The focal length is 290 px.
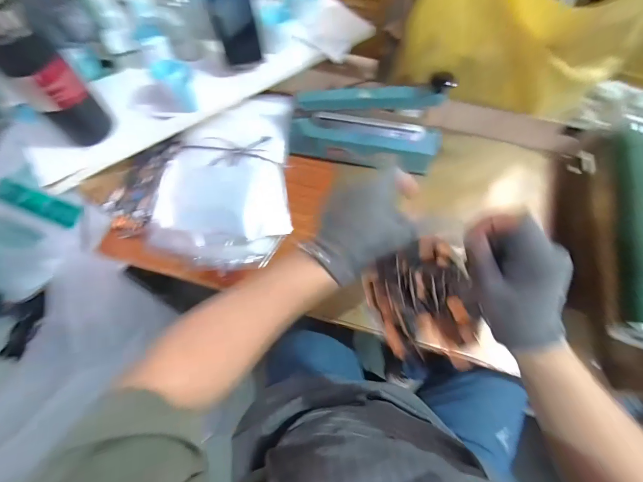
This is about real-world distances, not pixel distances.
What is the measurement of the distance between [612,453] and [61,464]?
0.397 m

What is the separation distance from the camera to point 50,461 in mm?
173

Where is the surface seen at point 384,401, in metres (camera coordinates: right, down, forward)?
(0.095, 0.239, 0.439)

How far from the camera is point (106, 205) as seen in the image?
535 mm

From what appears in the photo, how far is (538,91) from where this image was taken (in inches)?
21.95

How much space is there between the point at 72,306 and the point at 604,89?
1.377m

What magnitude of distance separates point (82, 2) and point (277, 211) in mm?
507

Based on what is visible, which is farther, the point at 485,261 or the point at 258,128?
the point at 258,128

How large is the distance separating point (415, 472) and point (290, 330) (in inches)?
13.38

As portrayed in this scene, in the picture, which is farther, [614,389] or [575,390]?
[614,389]

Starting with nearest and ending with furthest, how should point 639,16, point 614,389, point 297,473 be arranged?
point 297,473 < point 614,389 < point 639,16

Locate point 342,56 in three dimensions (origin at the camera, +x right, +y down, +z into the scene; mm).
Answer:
(43, -379, 604)

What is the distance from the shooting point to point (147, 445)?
192 millimetres

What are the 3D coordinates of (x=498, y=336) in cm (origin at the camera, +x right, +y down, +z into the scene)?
(15.9, 8.6, 26.6)

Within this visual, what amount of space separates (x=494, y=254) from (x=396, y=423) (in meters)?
0.274

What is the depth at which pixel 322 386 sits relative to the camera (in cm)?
46.6

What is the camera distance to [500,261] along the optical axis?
25.5 cm

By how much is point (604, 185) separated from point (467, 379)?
50.2 centimetres

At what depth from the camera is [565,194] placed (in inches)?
26.59

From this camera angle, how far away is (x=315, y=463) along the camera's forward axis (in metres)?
0.250

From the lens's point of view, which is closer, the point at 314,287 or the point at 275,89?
the point at 314,287

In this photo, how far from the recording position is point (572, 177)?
65.6 centimetres

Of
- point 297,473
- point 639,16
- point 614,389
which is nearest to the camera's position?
point 297,473
